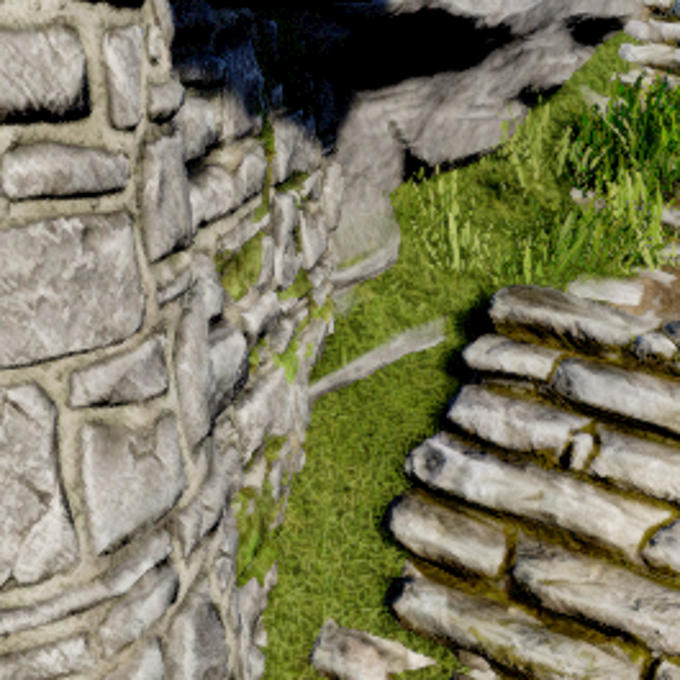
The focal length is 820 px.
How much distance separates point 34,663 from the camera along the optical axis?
1943mm

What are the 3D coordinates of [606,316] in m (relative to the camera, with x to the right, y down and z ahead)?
(1.48, -0.11, 4.64)

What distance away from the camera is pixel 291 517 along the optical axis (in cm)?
404

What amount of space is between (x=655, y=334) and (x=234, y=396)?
239 centimetres

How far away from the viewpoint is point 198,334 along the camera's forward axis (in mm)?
2499

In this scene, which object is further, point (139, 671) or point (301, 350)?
point (301, 350)

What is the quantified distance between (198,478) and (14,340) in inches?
30.5

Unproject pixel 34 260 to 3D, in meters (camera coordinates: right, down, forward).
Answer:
(-0.71, -0.18, 1.89)

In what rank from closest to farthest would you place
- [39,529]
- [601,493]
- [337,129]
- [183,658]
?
[39,529]
[183,658]
[601,493]
[337,129]

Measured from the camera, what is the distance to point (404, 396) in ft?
15.3

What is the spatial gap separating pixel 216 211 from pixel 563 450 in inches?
85.3

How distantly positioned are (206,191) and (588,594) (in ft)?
7.86

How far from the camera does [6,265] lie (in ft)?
6.05

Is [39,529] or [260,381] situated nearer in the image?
[39,529]

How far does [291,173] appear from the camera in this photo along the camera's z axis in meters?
4.08

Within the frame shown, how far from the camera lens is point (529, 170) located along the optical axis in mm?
6145

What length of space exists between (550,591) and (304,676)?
3.88 ft

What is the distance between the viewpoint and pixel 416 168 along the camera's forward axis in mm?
5627

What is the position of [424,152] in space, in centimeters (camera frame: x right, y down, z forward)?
(55, -121, 552)

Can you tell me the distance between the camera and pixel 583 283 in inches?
203

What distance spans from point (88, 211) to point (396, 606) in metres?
2.50

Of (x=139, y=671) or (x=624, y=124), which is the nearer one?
(x=139, y=671)

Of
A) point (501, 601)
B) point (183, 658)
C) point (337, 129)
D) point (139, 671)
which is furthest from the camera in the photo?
point (337, 129)
